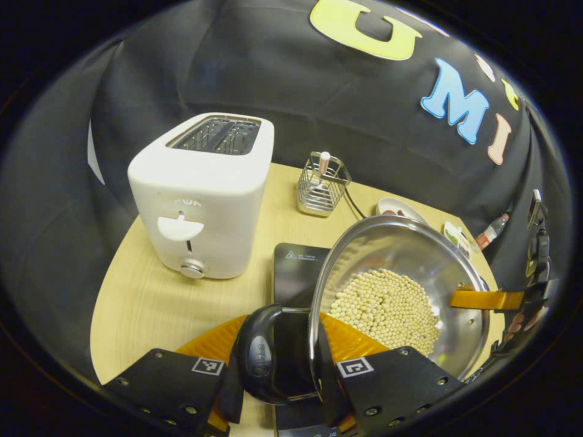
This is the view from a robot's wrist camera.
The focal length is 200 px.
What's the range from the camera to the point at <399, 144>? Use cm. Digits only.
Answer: 51.8
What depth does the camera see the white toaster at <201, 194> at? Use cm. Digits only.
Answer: 13.9
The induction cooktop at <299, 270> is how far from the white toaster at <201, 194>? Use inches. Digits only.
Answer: 6.0
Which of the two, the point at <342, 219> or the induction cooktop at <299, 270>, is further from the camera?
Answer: point at <342, 219>
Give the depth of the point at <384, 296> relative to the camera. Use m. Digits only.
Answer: 0.209
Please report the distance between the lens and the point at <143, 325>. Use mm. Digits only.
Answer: 162
